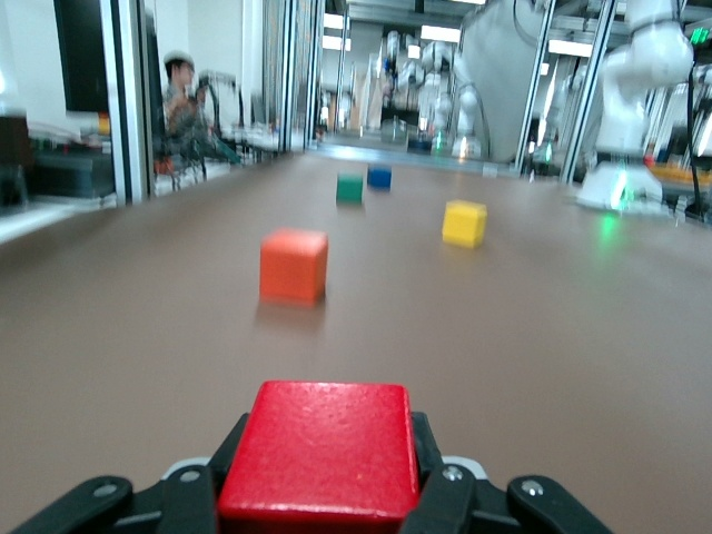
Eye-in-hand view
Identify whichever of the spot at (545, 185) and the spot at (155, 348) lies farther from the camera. the spot at (545, 185)
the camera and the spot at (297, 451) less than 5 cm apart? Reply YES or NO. NO
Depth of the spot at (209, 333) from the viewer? 30.9 cm
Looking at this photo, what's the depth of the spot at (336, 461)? 11.3 cm
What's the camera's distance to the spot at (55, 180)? 65.2 cm
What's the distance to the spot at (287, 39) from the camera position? 159.1 cm
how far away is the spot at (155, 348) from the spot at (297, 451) 20.4 cm
